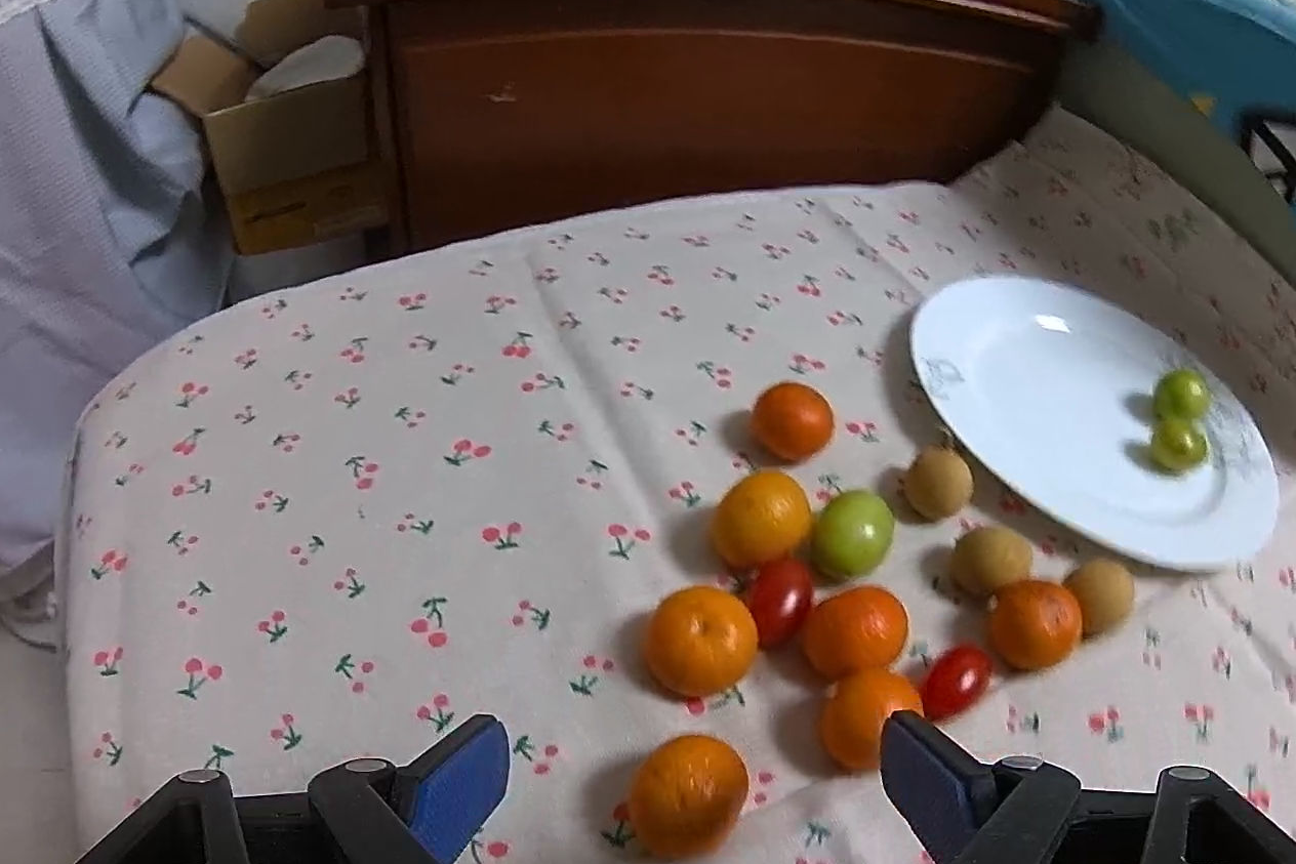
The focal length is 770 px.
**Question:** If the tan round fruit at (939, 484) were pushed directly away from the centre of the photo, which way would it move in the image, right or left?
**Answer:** right

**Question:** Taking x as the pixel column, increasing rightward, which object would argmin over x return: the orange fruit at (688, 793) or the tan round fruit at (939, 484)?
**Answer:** the orange fruit

